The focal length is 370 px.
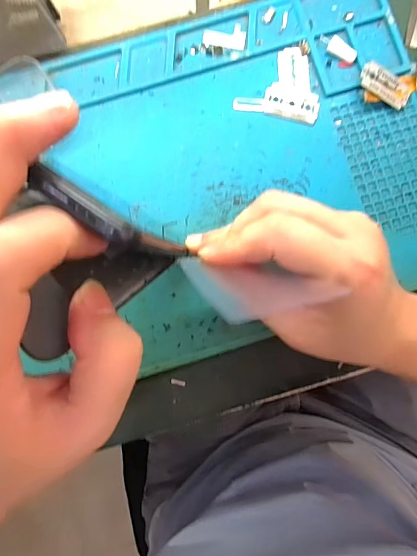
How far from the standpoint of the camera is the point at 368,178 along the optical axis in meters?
0.264

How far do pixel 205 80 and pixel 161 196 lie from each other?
9.8 centimetres

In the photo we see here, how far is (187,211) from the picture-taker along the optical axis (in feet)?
0.911

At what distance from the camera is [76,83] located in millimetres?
285

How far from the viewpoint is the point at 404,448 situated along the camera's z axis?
1.564 ft

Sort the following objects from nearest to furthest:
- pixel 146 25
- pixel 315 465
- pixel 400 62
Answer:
1. pixel 400 62
2. pixel 146 25
3. pixel 315 465

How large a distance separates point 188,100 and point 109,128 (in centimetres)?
6.5

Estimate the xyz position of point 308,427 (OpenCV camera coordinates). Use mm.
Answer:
(123, 175, 450)

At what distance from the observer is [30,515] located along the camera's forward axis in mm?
1085

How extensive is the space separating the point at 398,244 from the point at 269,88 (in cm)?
15.4

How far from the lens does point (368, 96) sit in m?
0.256

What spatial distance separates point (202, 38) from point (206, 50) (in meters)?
0.010

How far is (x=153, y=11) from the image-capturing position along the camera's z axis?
28.5 centimetres

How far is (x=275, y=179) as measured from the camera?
271mm

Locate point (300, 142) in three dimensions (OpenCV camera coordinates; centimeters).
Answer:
(7.1, -10.6, 26.8)

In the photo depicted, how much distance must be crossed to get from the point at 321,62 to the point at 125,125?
0.160 metres

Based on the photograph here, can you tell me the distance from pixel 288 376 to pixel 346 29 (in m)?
0.268

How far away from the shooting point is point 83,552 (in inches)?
43.12

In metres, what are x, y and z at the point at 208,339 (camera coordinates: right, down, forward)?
(0.002, 0.042, 0.275)

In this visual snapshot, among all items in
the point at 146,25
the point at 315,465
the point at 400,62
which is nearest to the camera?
the point at 400,62

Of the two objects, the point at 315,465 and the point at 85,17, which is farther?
the point at 315,465

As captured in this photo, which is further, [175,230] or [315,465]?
[315,465]

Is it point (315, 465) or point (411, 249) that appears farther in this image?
point (315, 465)
